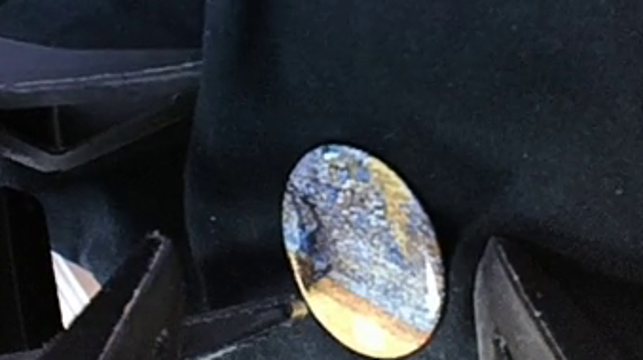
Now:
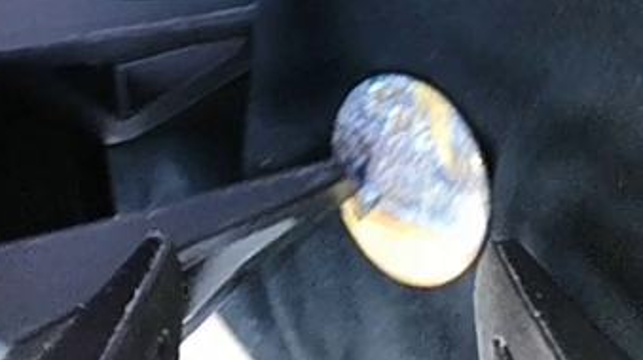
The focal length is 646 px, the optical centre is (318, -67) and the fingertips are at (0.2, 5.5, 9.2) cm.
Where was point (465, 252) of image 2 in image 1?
[419, 332]
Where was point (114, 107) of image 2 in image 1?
[49, 142]
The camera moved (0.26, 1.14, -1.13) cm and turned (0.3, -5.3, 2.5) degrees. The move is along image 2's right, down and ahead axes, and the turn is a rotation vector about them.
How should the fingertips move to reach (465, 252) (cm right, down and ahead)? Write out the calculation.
In image 1: (419, 332)
Lens distortion: too large to triangulate
Depth by eye ≈ 10.9 cm
Right of the camera ≈ 2.8 cm
Down from the camera ≈ 6.0 cm
From the fingertips = (right, down, depth) - fingertips = (2.8, 6.0, 10.9) - (0.2, 5.5, 9.2) = (2.6, 0.5, 1.7) cm
Is that point where the fingertips would close? maybe
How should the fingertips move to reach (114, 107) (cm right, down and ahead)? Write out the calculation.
In image 1: (49, 142)
Lens distortion: too large to triangulate
Depth by eye ≈ 16.6 cm
Right of the camera ≈ -5.6 cm
Down from the camera ≈ 4.7 cm
From the fingertips = (right, down, depth) - fingertips = (-5.6, 4.7, 16.6) - (0.2, 5.5, 9.2) = (-5.8, -0.8, 7.4) cm
Is that point where the fingertips would close? no
